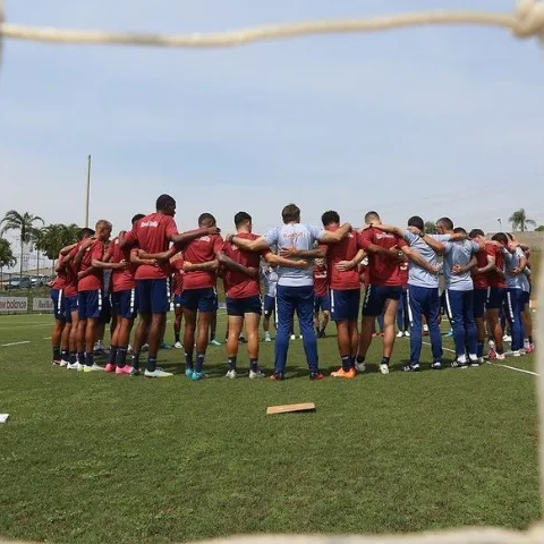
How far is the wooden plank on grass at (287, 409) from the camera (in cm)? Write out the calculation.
Endpoints: (266, 411), (315, 406)
Physical size ~ 37.8 cm
Size in the image = sqrt((315 - 266)**2 + (411 - 406)**2) = 49 px
Focal length ~ 560 px
Distance from the camera = focal length * physical size / size in the image = 560 * 37.8 / 49 = 432.0 cm
